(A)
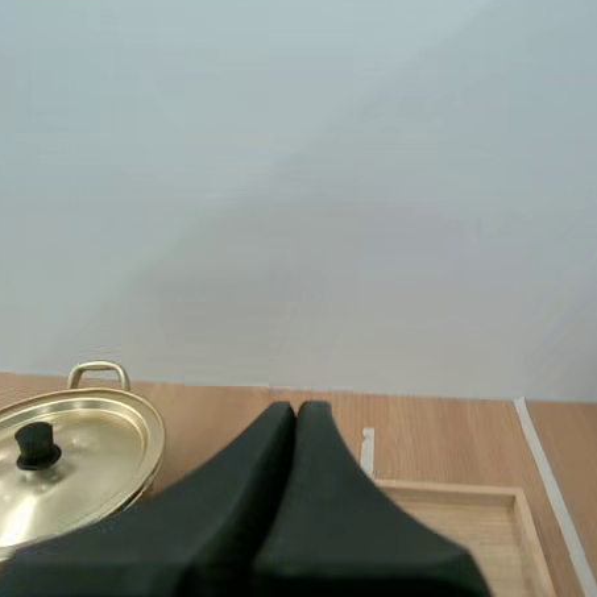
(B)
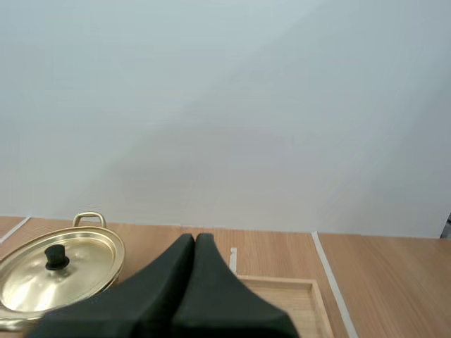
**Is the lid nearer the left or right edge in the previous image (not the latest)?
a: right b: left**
b: left

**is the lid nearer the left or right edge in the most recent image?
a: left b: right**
a: left

